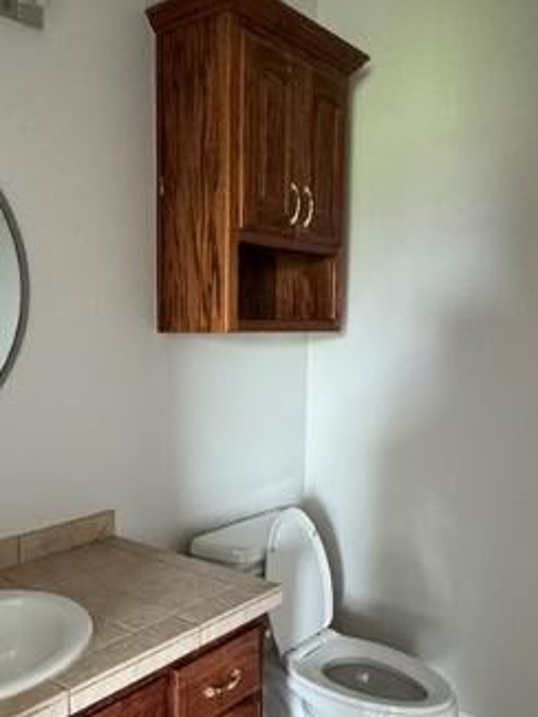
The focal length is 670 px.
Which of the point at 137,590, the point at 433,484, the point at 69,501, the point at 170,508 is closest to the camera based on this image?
the point at 137,590

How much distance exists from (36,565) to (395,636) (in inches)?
55.5

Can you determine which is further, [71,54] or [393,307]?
[393,307]

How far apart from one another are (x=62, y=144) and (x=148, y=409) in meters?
0.72

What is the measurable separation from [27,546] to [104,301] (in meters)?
0.65

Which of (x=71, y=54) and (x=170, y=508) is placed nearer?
(x=71, y=54)

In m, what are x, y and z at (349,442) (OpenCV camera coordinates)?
(0.27, 0.32, 2.44)

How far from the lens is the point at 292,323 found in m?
2.11

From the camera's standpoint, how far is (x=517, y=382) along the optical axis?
215 centimetres

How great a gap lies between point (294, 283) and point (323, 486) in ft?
2.48

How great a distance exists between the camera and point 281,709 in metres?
1.97

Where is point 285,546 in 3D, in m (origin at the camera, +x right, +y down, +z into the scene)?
(0.04, 0.58, 2.02)

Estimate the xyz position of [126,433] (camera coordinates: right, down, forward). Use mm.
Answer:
(-398, 213, 1774)

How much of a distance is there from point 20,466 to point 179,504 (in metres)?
0.59

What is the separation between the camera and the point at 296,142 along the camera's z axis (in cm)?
201

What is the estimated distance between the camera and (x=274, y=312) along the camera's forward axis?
7.68ft

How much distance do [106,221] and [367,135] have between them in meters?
1.08

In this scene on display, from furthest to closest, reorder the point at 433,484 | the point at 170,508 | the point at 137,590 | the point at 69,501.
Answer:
the point at 433,484
the point at 170,508
the point at 69,501
the point at 137,590

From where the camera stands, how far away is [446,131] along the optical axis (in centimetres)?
225

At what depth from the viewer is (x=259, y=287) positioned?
91.0 inches

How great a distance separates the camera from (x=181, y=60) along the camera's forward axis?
181 cm

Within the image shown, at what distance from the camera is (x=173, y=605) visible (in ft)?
4.17

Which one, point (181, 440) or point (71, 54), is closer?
point (71, 54)
